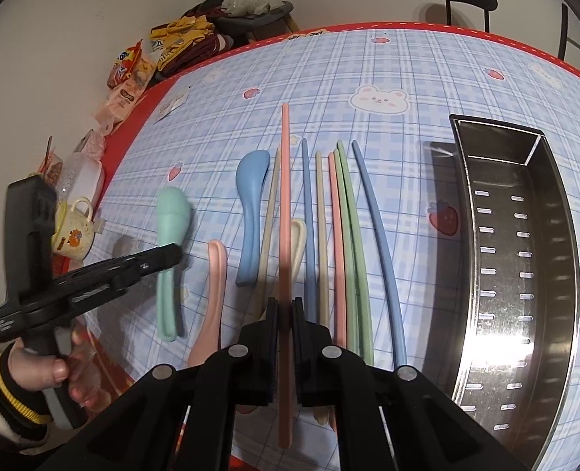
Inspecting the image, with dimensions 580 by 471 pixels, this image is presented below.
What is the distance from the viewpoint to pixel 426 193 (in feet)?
0.564

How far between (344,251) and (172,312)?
6.04 inches

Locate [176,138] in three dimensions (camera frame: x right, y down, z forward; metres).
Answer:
(-0.184, -0.161, 0.351)

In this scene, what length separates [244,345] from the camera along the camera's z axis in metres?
0.078

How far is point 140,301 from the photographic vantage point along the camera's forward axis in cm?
24.2

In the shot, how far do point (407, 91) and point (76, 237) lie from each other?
0.538 meters

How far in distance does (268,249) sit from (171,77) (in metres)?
0.671

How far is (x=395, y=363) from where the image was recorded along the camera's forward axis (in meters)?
0.135

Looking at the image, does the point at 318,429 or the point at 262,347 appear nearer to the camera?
the point at 262,347

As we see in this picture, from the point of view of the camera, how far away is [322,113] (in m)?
0.247

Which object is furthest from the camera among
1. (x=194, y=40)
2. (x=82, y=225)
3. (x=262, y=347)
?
(x=194, y=40)

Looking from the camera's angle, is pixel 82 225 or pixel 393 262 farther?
pixel 82 225

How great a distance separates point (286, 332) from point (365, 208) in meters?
0.117

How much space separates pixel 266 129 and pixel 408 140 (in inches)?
6.24

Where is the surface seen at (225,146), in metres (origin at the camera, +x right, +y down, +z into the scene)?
(-0.080, -0.111, 0.286)

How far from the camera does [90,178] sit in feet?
1.234

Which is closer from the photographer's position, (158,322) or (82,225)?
(158,322)

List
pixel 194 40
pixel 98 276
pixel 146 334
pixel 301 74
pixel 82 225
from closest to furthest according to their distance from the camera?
pixel 98 276
pixel 146 334
pixel 301 74
pixel 82 225
pixel 194 40

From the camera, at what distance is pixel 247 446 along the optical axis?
0.142m

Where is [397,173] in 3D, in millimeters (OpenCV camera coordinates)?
(90, -52, 188)

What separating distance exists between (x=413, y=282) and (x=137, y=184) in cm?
40.8

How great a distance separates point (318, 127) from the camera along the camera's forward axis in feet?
0.786

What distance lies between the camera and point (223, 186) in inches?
10.09
